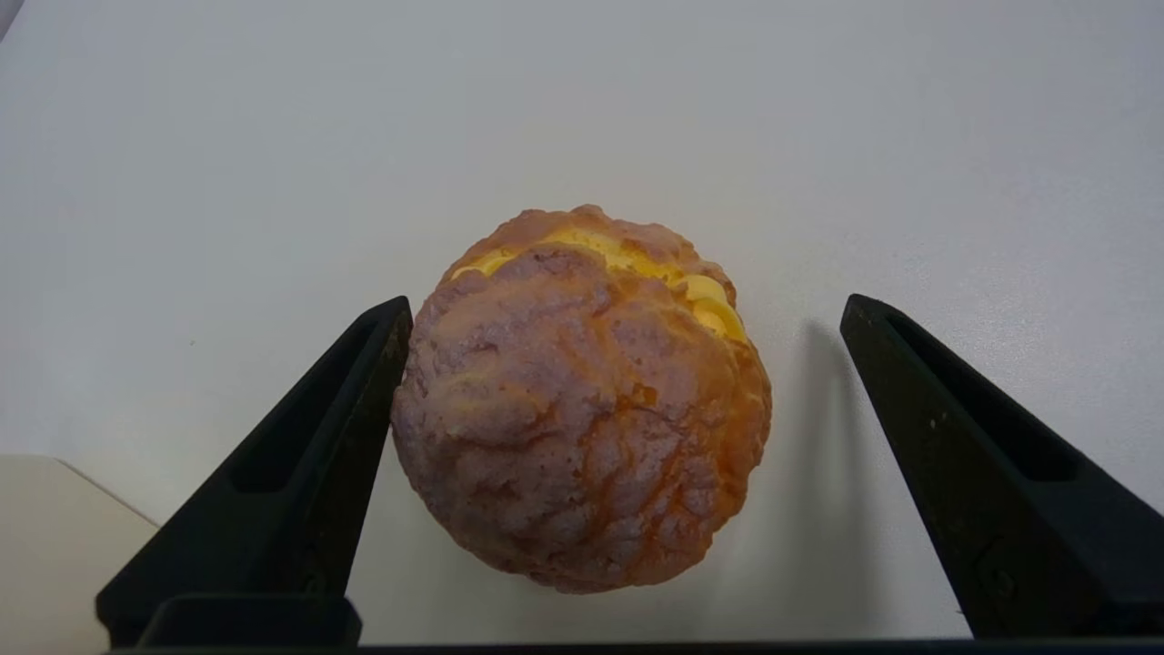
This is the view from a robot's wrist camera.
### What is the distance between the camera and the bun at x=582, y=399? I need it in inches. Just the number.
3

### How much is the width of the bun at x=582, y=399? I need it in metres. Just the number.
0.06

